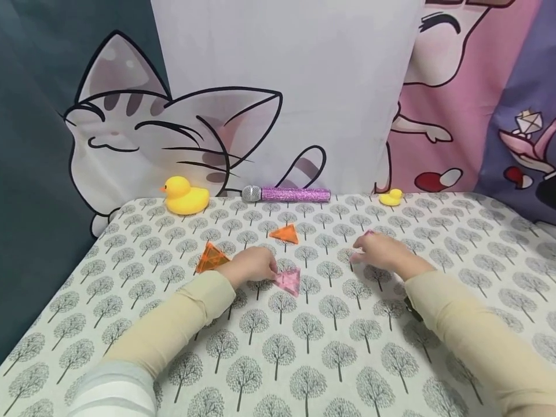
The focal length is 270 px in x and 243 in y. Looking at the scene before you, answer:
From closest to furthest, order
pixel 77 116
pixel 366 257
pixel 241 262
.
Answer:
pixel 241 262 < pixel 366 257 < pixel 77 116

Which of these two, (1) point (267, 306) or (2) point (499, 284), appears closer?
(1) point (267, 306)

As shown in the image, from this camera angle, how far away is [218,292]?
1.206 ft

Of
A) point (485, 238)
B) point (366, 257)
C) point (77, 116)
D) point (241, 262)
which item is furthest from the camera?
point (485, 238)

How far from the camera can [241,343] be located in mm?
410

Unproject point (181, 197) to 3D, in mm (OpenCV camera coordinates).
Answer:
(-257, -33, 696)

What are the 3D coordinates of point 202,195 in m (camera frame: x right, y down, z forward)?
(-0.205, -0.039, 0.715)

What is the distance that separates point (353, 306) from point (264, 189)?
0.389m

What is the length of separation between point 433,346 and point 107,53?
0.841 meters

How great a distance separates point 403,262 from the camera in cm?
43.9

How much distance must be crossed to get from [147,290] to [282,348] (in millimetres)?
275

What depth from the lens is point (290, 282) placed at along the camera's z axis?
0.518 meters

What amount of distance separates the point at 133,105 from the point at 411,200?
755 mm

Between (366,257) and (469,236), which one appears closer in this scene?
(366,257)

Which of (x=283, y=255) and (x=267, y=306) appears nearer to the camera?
(x=267, y=306)

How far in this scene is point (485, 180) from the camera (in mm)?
742

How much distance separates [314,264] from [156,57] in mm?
579

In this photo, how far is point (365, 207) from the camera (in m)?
0.744

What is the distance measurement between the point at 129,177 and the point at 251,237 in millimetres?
402

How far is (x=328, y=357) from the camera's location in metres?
0.406

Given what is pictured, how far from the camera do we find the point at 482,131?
688 millimetres

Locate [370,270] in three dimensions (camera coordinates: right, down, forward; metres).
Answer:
(0.178, 0.134, 0.552)

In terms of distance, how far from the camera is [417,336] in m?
0.442
